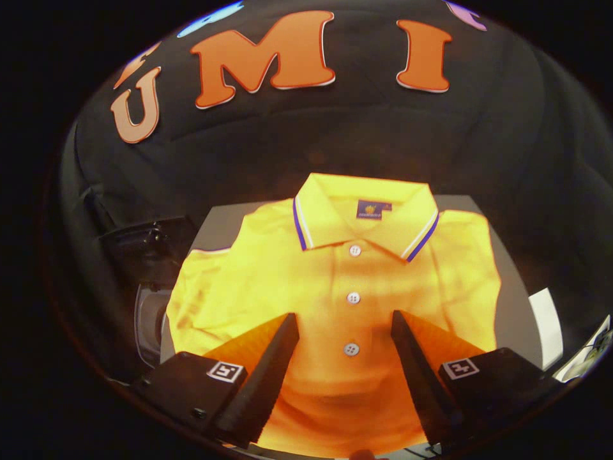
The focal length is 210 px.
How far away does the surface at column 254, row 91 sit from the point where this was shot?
0.417 meters
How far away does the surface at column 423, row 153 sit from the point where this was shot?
0.552 meters
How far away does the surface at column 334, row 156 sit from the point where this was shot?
0.582 meters
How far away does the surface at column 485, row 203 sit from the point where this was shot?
0.676 meters
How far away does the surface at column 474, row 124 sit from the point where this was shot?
0.432 meters
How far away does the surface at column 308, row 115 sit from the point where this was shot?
0.482 meters
